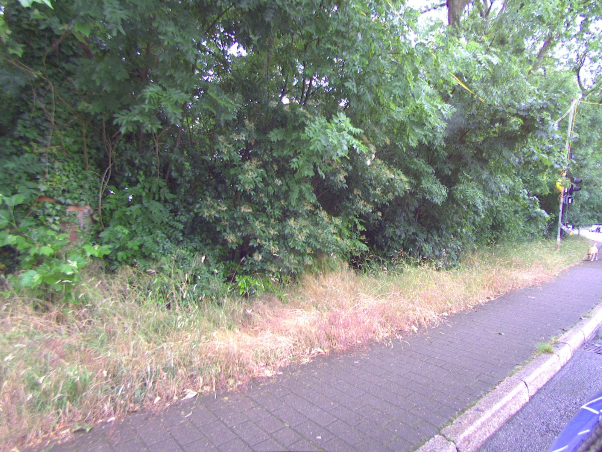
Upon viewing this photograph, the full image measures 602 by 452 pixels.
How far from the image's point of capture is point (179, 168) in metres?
4.48

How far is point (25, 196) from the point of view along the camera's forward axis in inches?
140

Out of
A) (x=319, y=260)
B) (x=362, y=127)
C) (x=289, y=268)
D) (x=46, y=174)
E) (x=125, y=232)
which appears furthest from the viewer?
(x=319, y=260)

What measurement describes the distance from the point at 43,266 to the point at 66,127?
161 centimetres

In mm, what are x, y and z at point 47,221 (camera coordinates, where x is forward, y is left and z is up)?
(3781, 2602, 47)

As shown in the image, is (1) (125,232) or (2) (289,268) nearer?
(1) (125,232)

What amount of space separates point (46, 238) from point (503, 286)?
7.86m

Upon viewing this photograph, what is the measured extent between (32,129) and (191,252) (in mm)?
2120

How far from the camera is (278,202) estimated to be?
16.3ft

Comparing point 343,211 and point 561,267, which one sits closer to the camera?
point 343,211

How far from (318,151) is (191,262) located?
79.3 inches

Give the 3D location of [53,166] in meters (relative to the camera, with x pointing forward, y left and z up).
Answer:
(3.84, 2.58, 0.60)

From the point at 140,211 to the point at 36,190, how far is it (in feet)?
3.32

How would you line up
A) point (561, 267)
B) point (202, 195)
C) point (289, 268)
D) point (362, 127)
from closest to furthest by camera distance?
point (362, 127), point (202, 195), point (289, 268), point (561, 267)

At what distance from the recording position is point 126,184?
4.37 m

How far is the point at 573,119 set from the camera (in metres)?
14.5

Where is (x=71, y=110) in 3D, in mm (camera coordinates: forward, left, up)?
(3745, 2333, 1131)

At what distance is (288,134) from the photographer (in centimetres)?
446

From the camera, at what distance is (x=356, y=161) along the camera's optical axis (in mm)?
5917

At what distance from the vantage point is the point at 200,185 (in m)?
4.75

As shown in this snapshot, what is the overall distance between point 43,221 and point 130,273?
1.02 m

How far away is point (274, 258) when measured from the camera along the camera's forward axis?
5128 mm

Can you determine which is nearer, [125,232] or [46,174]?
[46,174]
